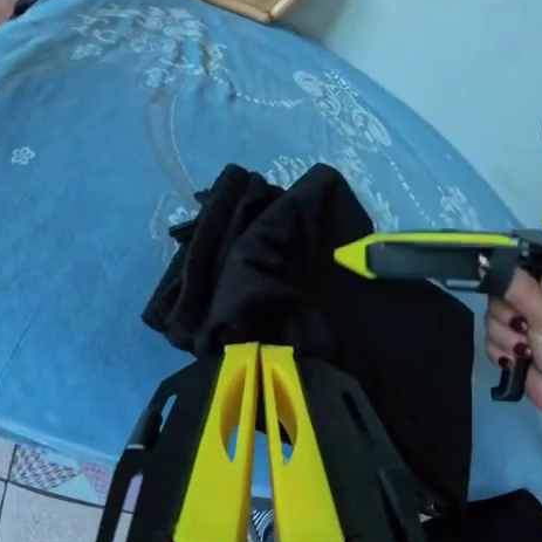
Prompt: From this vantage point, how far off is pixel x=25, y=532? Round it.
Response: ~58 centimetres

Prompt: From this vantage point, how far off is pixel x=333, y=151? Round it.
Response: ~72 centimetres

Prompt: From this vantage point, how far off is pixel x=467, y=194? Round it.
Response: ~113 centimetres

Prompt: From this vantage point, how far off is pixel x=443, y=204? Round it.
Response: ~93 centimetres

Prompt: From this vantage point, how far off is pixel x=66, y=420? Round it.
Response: ~25 centimetres

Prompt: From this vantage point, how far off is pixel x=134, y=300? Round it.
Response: ~33 centimetres

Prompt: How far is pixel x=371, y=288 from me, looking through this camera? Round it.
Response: ~45 centimetres

